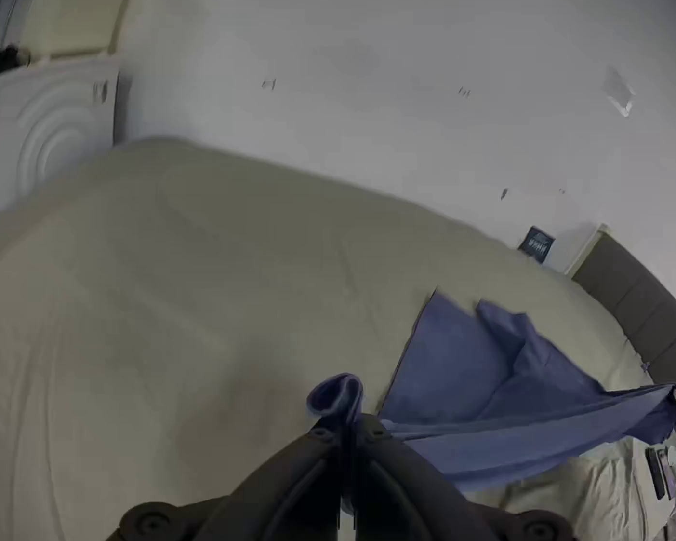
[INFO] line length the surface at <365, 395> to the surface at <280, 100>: 957 mm
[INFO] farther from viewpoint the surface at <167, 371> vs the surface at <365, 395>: The surface at <365, 395>
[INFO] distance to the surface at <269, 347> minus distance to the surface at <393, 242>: -315 mm
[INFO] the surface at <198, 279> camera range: 312 mm
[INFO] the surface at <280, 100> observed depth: 836 mm
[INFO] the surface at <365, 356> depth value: 295 mm
